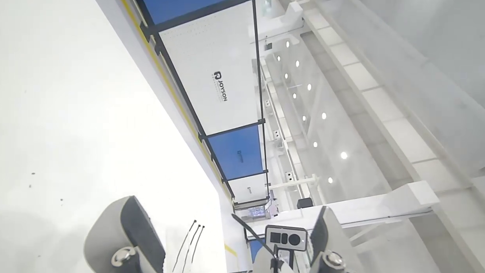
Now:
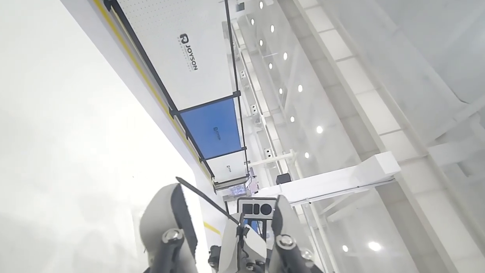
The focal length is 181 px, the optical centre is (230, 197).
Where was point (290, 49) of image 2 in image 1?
[315, 80]
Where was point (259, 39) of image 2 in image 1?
[284, 73]
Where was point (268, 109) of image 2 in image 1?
[291, 134]
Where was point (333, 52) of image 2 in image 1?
[358, 82]
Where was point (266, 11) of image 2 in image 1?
[292, 49]
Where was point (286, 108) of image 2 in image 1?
[309, 134]
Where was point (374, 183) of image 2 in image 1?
[407, 214]
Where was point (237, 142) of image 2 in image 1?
[259, 165]
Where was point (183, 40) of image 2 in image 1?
[217, 77]
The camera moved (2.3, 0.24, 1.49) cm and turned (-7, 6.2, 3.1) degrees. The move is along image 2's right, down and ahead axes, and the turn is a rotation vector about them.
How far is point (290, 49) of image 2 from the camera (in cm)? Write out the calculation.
Same point in image 1: (315, 80)
Lens distortion: small
Corrected for the turn = (315, 80) rotated by (7, -6.2, -3.1) degrees = (292, 48)
Shift in x = 292 - 290 = 2 px, too small to triangulate
Depth by eye ≈ 420.8 cm
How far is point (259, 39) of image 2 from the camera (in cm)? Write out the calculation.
Same point in image 1: (284, 73)
Lens distortion: small
Corrected for the turn = (284, 73) rotated by (7, -6.2, -3.1) degrees = (260, 39)
Shift in x = 260 - 259 = 1 px, too small to triangulate
Depth by eye ≈ 504.6 cm
